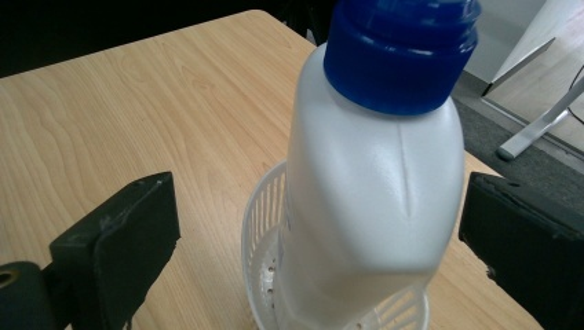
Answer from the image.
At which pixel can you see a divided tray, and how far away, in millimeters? no divided tray visible
